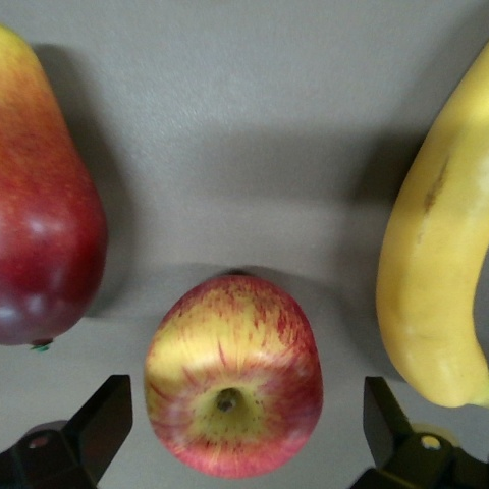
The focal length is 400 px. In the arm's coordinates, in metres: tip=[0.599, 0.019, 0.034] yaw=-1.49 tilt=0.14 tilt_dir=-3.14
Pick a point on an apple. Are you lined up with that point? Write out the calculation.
Apple: at (232, 377)
Spot straight below the gripper: (247, 398)
Gap right in the picture ≈ -0.002 m
Gap up in the picture ≈ 0.025 m
Picture right, in the arm's axes = (cos(yaw), sin(yaw)) = (cos(-1.49), sin(-1.49)) = (0.081, -0.997)
Picture up, in the arm's axes = (-sin(yaw), cos(yaw)) = (0.997, 0.081)
Move = gap right * picture right + gap up * picture up = -0.002 * (0.081, -0.997) + 0.025 * (0.997, 0.081) = (0.025, 0.004) m
Target = tip + move = (0.599, 0.019) + (0.025, 0.004) = (0.624, 0.023) m
Distance to move = sqrt(0.025^2 + 0.004^2) = 0.025 m
Lined up (within 0.02 m)? 0.025 >= 0.02, so no
